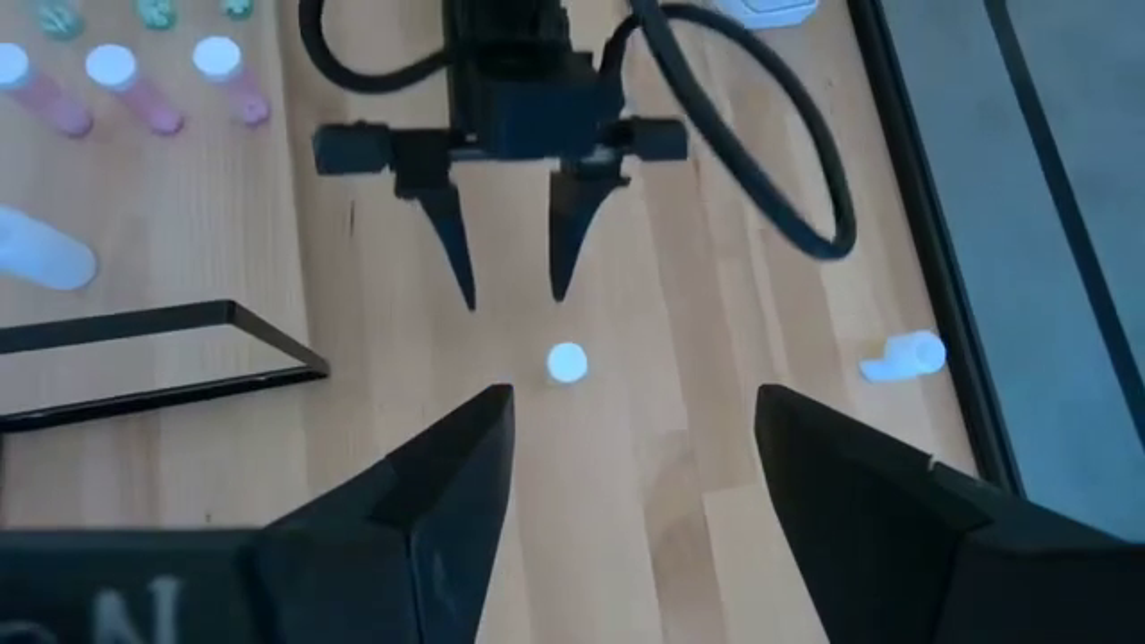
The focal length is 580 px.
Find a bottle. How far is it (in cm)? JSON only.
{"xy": [45, 258], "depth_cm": 33.0}
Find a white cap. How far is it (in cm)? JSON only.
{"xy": [113, 68], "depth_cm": 33.6}
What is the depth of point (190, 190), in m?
0.388
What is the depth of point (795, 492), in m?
0.089
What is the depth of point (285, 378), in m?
0.400
